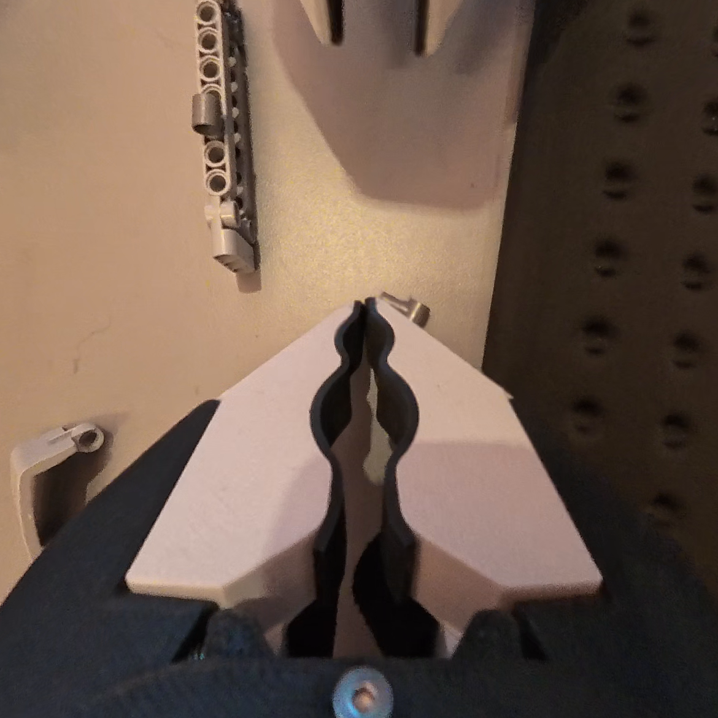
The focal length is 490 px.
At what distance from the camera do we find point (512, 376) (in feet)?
0.461

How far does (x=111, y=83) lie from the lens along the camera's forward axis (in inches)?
6.44

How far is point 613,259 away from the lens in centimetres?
13.5

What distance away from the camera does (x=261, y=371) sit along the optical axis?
0.104 m

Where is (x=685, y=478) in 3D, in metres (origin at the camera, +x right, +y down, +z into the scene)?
(0.087, 0.032, 0.130)

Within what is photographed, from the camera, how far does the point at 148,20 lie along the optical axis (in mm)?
164

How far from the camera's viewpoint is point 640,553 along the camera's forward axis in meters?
0.067

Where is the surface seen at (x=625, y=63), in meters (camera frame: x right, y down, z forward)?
(0.075, -0.083, 0.137)

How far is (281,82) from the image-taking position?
0.528ft

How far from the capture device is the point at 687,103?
0.442 feet

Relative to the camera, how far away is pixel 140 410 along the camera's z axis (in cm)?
15.9

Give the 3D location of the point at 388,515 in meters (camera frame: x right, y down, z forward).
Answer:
(0.005, 0.024, 0.075)
